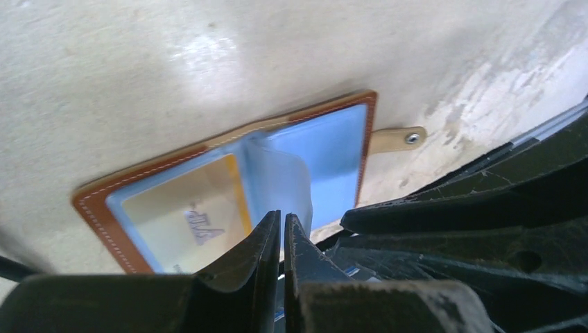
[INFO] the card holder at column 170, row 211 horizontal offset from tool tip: 2.2 inches to the left
